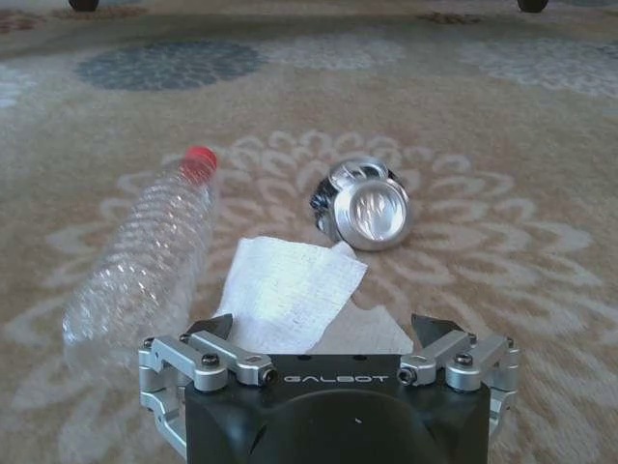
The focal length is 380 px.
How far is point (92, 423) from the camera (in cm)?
19.8
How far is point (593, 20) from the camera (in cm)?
112.0
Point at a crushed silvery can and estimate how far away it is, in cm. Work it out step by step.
Location: (361, 207)
Opposite edges: (315, 218), (405, 192)
Span in the image = √((405 - 315)² + (218 - 192)²) = 94 px
True span ≈ 7.9 cm
Distance from the camera = focal length · true span / span in the image = 380 · 7.9 / 94 = 31.9 cm
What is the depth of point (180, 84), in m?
0.648
